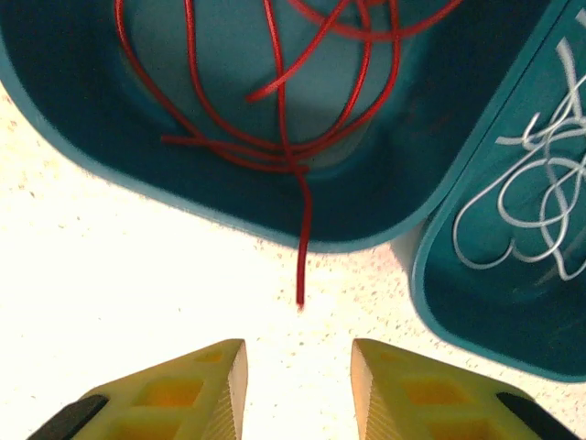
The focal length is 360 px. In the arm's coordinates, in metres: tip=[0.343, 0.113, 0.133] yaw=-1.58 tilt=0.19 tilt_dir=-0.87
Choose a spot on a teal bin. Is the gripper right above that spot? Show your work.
Teal bin: pixel (83, 119)
Where the gripper would land: (268, 217)
Gap right in the picture ~ -0.068 m
Gap up in the picture ~ 0.057 m
Picture right, in the arm's axes = (cos(yaw), sin(yaw)) = (cos(-1.58), sin(-1.58)) = (-0.009, -1.000)
Picture up, in the arm's axes = (-sin(yaw), cos(yaw)) = (1.000, -0.009)
Move = gap right * picture right + gap up * picture up = -0.068 * (-0.009, -1.000) + 0.057 * (1.000, -0.009) = (0.058, 0.067) m
Goal = tip + move = (0.343, 0.113) + (0.058, 0.067) = (0.401, 0.180) m
Length of the move = sqrt(0.058**2 + 0.067**2) = 0.089 m
Lined up (within 0.02 m)? 0.089 >= 0.02, so no
